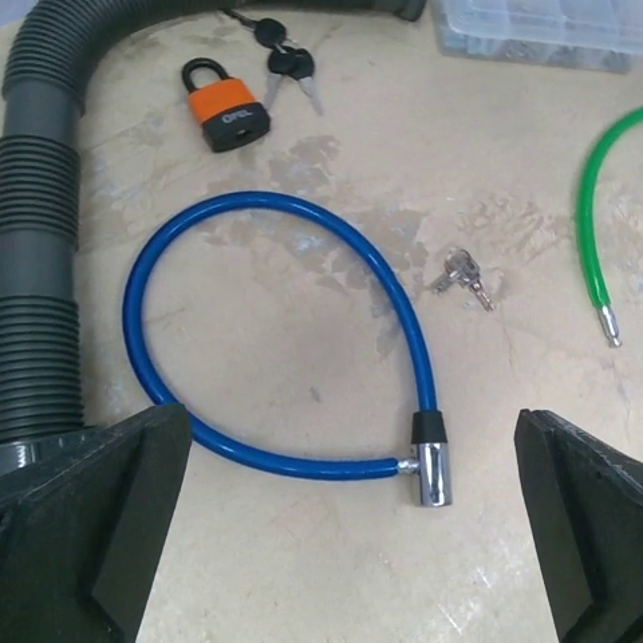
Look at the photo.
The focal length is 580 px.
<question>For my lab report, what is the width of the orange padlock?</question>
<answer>4.1 centimetres</answer>
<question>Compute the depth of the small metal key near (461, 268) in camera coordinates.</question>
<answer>43.3 centimetres</answer>
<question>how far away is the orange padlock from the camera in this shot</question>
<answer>39.3 centimetres</answer>
